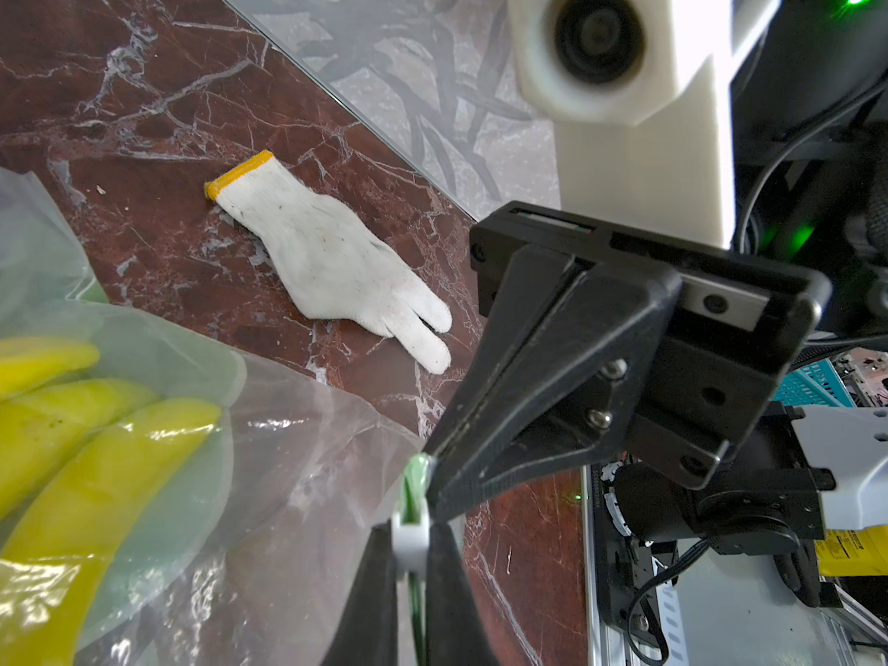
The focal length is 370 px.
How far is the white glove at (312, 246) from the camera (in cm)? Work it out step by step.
Physical span: about 21.0 cm
Endpoints: (234, 168), (439, 373)
Span in pixels = sqrt((439 - 234)^2 + (373 - 168)^2) = 290 px
Distance = focal length * physical span / span in pixels = 370 * 21.0 / 290 = 26.8 cm
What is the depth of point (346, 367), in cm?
26.3
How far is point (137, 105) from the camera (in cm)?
25.7
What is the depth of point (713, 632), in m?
0.37
